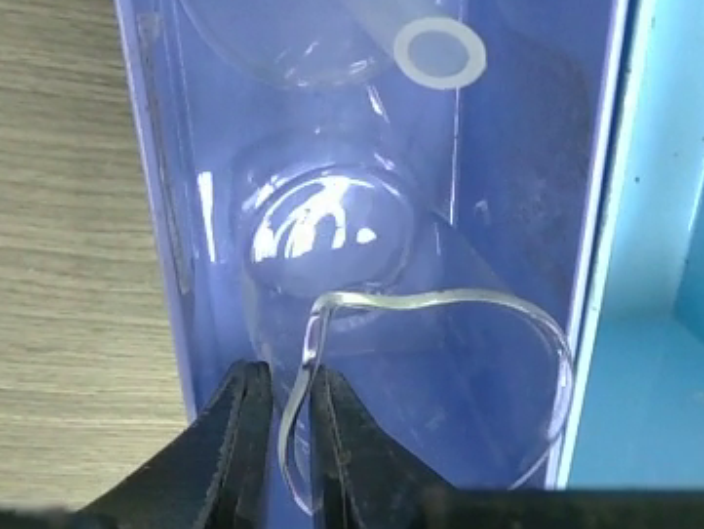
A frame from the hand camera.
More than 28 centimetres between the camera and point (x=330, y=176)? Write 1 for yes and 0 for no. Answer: 0
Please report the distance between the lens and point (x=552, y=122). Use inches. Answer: 5.5 inches.
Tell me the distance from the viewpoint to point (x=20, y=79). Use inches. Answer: Maybe 6.8 inches.
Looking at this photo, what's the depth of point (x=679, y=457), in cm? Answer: It's roughly 18.9 centimetres from the lens.
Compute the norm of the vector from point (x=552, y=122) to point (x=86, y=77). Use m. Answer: About 0.105 metres, straight-line.
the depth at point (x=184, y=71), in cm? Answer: 17.8 centimetres from the camera.
